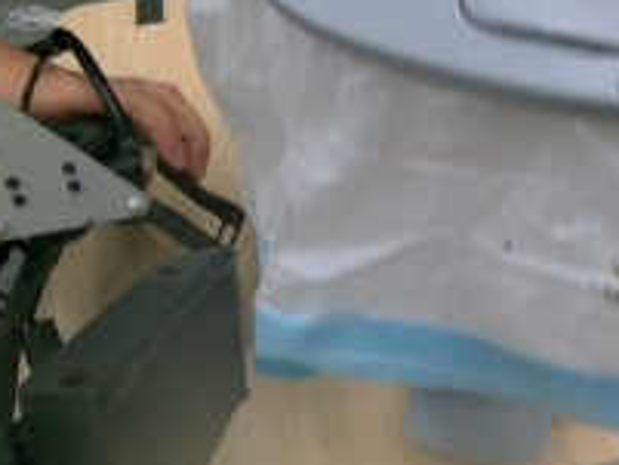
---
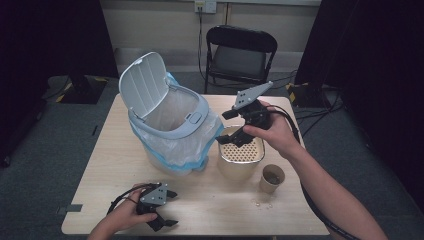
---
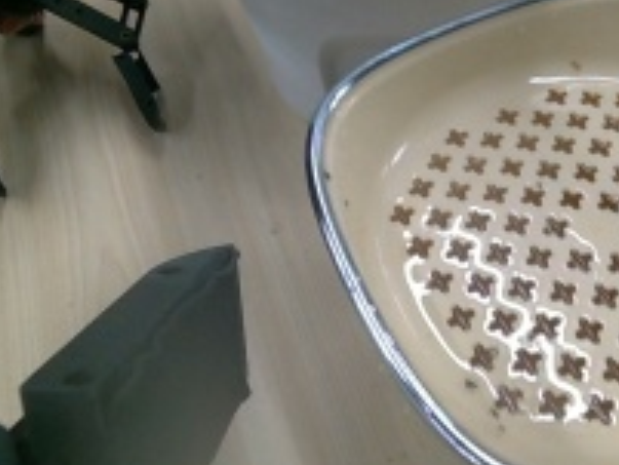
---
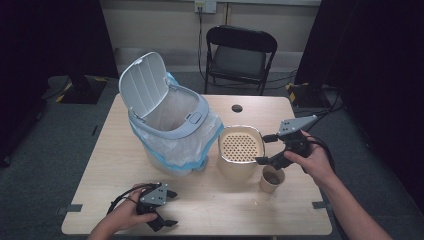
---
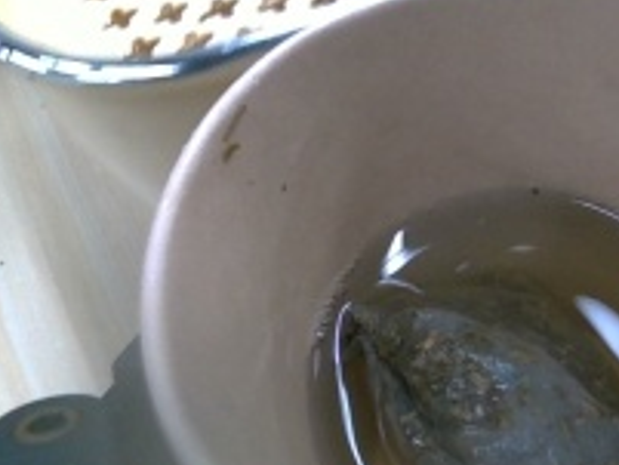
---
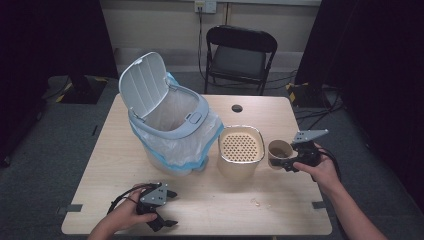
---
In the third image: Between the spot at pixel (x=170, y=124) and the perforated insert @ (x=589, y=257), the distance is 266 millimetres.
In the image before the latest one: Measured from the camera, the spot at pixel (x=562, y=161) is 107 millimetres away.
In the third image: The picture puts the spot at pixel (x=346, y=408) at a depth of 275 millimetres.
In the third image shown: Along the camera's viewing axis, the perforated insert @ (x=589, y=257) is 176 millimetres out.
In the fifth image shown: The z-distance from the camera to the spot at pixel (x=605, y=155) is 102 millimetres.
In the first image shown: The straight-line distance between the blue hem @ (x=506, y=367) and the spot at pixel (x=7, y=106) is 222 millimetres.
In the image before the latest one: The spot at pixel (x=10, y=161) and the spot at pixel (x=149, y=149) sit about 194 millimetres from each other.
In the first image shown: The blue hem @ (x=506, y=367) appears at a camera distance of 174 millimetres.
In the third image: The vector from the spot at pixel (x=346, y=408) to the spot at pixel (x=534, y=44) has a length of 159 millimetres.
